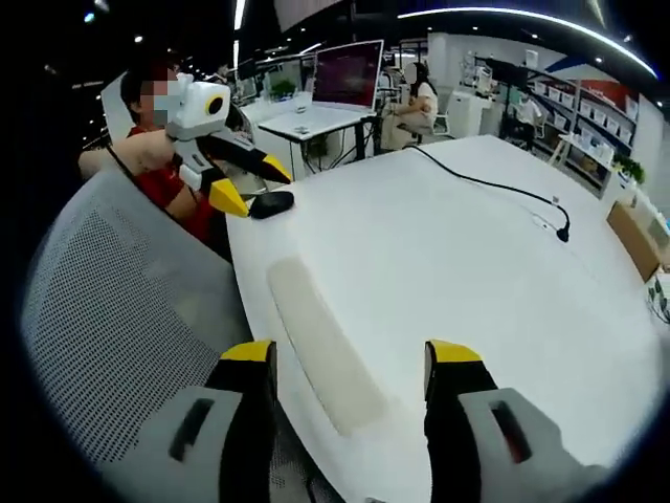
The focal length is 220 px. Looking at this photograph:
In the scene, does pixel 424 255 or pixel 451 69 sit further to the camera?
pixel 451 69

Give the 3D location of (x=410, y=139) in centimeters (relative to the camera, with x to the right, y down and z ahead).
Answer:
(69.5, -114.8, 214.0)

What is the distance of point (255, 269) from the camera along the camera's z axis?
33.6 centimetres

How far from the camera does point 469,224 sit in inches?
14.61

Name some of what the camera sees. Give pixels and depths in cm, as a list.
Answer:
- black mouse (270, 203): 43.1 cm
- case (319, 335): 25.1 cm

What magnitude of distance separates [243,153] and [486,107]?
3.909 m

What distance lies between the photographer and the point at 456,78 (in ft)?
11.215

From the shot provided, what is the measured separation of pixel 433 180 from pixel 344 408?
501 millimetres

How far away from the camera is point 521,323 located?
22.1 cm

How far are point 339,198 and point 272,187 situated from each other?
185.3cm

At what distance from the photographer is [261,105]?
7.707ft

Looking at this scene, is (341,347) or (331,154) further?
(331,154)

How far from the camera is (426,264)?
315 mm

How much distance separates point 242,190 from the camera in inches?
86.38

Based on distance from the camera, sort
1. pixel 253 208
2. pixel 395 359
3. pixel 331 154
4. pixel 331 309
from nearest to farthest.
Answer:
pixel 395 359, pixel 331 309, pixel 253 208, pixel 331 154

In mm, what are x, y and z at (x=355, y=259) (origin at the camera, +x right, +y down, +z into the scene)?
(13, 21, 335)

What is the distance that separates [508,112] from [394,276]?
15.369 ft

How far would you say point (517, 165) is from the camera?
0.590 meters
